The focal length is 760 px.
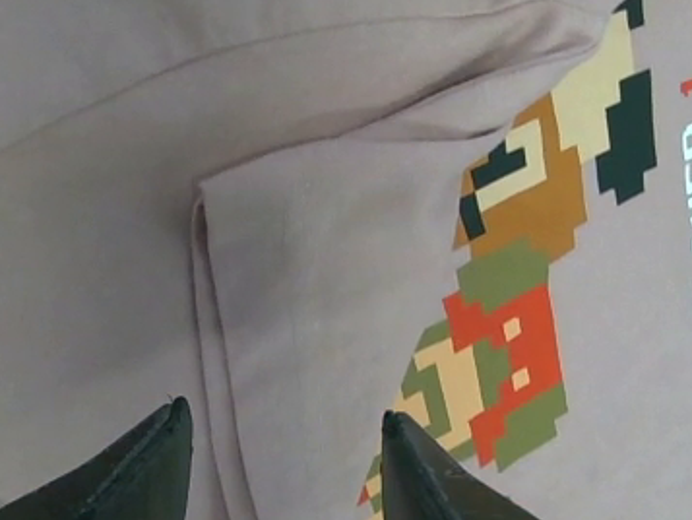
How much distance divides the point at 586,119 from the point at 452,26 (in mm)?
66

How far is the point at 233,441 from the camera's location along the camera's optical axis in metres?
0.204

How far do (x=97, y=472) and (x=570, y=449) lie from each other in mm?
222

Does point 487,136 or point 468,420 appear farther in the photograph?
point 468,420

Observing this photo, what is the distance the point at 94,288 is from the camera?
17.8 cm

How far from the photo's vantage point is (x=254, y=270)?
195 mm

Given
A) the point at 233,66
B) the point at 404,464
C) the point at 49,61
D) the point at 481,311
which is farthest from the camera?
the point at 481,311

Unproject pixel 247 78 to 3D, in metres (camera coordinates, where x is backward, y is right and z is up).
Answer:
(-0.185, -0.024, 0.043)

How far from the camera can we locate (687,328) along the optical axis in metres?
0.303

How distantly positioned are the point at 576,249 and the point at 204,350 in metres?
0.136

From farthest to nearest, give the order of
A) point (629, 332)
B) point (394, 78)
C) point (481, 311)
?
point (629, 332), point (481, 311), point (394, 78)

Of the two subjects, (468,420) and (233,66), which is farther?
(468,420)

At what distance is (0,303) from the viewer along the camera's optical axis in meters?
0.167

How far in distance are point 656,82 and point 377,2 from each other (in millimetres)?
116

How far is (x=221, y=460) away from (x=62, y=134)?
3.73 inches

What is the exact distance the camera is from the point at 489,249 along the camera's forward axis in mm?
242

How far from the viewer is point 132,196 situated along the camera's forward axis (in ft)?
0.578

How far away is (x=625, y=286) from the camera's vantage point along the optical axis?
279mm

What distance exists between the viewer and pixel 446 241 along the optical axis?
220mm

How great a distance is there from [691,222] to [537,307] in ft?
0.251

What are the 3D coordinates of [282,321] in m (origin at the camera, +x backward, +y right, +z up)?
(-0.202, -0.017, -0.017)

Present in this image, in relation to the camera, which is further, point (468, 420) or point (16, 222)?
point (468, 420)

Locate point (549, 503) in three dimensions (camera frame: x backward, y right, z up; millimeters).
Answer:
(-286, 78, -93)
